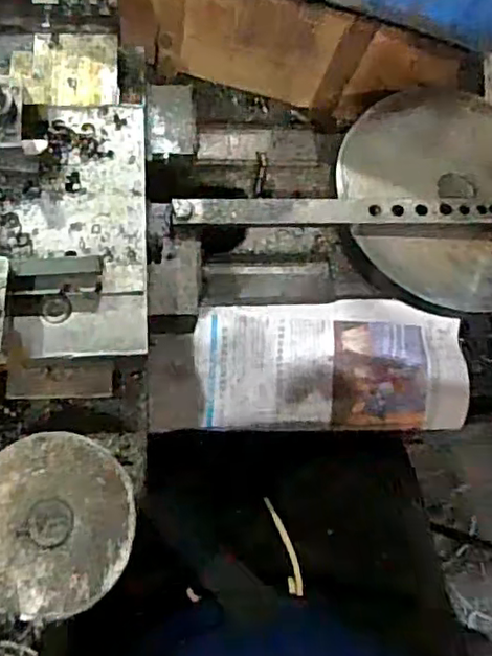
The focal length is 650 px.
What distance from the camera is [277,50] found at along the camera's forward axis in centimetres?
59.4

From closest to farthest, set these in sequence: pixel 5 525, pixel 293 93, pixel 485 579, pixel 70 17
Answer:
1. pixel 5 525
2. pixel 70 17
3. pixel 293 93
4. pixel 485 579

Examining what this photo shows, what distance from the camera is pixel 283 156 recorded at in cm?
53.0

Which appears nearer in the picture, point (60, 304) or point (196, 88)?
point (60, 304)

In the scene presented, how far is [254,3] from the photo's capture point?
1.762 ft

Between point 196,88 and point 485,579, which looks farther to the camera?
point 485,579

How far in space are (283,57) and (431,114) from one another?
154mm

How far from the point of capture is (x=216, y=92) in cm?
66.0

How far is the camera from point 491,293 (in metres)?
0.512

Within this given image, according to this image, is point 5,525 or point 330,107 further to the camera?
point 330,107

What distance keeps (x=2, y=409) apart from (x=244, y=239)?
0.227 meters

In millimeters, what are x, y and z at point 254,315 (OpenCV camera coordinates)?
(6, -13, 578)

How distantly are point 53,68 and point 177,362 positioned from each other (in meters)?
0.268

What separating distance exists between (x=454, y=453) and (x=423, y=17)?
98.2cm

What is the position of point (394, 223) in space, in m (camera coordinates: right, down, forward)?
(0.110, -0.080, 0.491)

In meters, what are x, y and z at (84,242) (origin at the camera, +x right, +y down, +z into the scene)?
(-0.105, -0.056, 0.405)

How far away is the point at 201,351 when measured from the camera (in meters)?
0.574

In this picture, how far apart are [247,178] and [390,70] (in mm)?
179

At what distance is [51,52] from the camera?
476 mm

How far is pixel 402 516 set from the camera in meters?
0.613

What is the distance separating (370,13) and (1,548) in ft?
1.534

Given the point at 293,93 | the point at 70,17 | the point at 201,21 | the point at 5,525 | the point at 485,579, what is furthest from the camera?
the point at 485,579

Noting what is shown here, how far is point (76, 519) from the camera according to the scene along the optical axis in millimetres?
396
